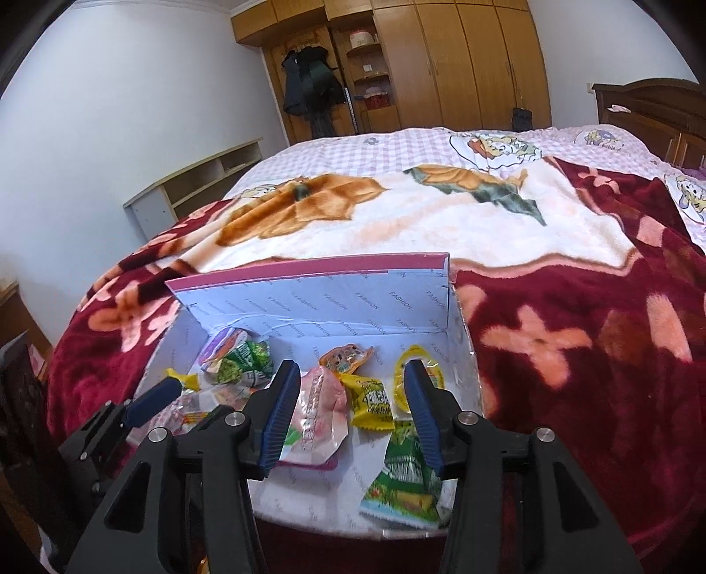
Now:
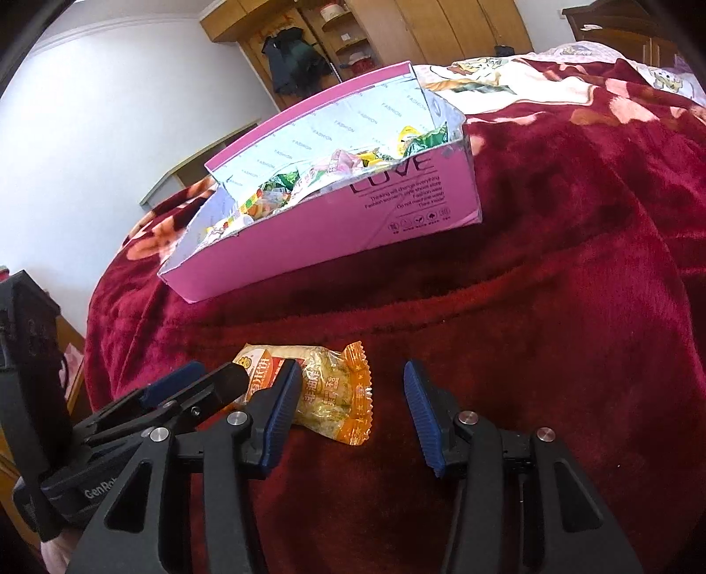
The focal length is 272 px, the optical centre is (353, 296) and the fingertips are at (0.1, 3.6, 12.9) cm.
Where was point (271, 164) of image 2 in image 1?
[241, 309]
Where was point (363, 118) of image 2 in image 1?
[362, 301]
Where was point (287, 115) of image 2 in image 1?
[263, 271]
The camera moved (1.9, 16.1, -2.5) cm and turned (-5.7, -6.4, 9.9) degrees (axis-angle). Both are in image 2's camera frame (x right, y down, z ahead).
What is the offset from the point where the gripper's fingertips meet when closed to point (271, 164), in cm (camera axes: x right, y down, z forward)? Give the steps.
Match in image 1: (241, 309)
Lens distortion: too large to triangulate
Estimated depth ≈ 28.8 cm
Right of the camera ≈ -9.9 cm
Down from the camera ≈ -15.8 cm
From the fingertips = (right, down, depth) - fingertips = (-9.9, -15.8, 28.8) - (0.1, 3.6, 12.9) = (-10.0, -19.4, 15.9) cm
Between the fingers? no
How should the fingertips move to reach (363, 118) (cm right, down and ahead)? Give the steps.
Match in image 1: (362, 301)
Lens distortion: too large to triangulate
Estimated depth ≈ 23.5 cm
Right of the camera ≈ 1.0 cm
Down from the camera ≈ -18.1 cm
From the fingertips = (right, down, depth) - fingertips = (1.0, -18.1, 23.5) - (0.1, 3.6, 12.9) = (0.9, -21.7, 10.6) cm
Between the fingers? no
